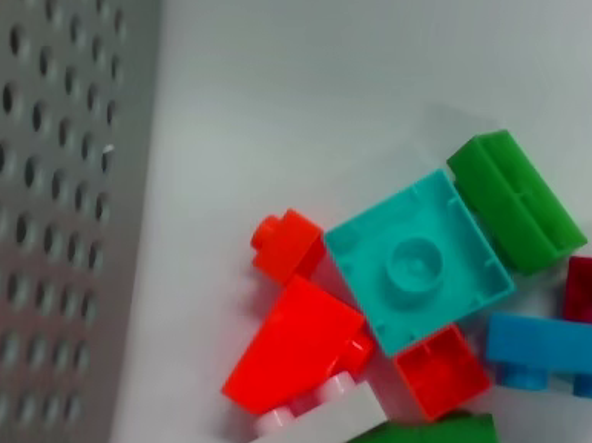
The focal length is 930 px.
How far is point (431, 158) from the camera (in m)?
0.22
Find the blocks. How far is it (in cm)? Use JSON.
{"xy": [440, 295], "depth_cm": 20.5}
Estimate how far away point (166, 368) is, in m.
0.22
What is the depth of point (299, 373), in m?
0.20
